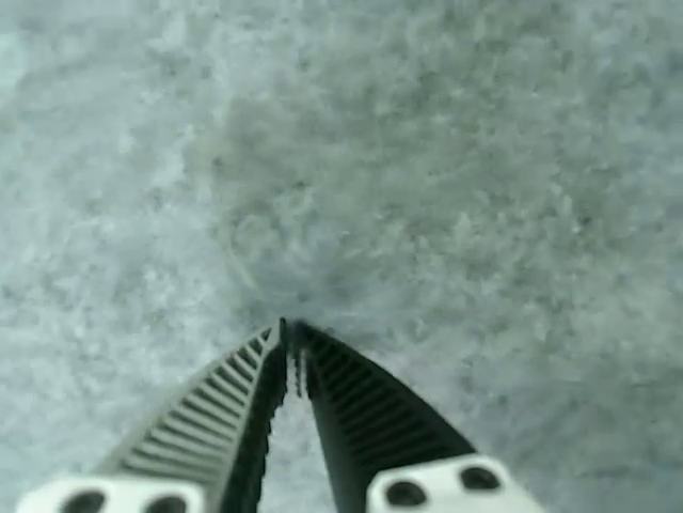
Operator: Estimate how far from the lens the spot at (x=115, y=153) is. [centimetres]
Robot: 10.4 cm
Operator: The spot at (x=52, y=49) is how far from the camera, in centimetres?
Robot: 9.8 cm
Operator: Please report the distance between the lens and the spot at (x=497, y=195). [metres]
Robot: 0.106 m
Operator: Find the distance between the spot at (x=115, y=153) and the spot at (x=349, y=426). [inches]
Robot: 2.9 in
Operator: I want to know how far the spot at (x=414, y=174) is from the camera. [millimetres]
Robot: 105 mm
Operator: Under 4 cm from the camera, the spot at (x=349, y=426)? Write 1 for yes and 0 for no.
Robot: 0
